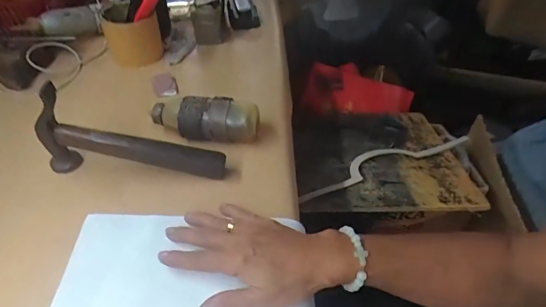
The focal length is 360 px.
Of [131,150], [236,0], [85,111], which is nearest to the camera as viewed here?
[131,150]

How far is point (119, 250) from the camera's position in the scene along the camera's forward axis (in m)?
0.343

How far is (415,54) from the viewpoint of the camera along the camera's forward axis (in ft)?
3.248

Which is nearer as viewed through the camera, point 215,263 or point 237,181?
point 215,263

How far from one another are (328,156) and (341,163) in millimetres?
25

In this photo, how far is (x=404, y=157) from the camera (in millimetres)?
664

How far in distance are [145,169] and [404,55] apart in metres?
0.816

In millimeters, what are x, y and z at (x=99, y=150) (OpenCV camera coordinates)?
(-184, -3, 383)

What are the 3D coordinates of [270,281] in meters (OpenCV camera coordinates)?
(-0.002, 0.106, 0.299)

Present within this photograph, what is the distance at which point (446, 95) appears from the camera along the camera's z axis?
1.264 m

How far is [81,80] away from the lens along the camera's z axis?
52.0 centimetres

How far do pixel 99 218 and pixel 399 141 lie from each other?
0.550 m

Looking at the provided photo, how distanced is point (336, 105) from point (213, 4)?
0.361m

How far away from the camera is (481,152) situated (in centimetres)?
77.3

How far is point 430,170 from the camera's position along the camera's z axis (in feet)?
2.120

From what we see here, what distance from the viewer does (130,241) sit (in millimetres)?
349

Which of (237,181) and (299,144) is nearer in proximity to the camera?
(237,181)

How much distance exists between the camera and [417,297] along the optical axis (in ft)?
1.068

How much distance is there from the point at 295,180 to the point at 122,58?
1.082 feet

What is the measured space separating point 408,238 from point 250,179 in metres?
0.176

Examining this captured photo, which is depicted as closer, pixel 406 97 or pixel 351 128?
pixel 351 128

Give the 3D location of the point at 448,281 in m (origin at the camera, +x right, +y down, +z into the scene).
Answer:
(0.150, 0.109, 0.310)

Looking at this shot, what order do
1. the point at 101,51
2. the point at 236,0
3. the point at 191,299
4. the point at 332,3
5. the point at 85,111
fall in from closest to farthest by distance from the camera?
the point at 191,299, the point at 85,111, the point at 101,51, the point at 236,0, the point at 332,3
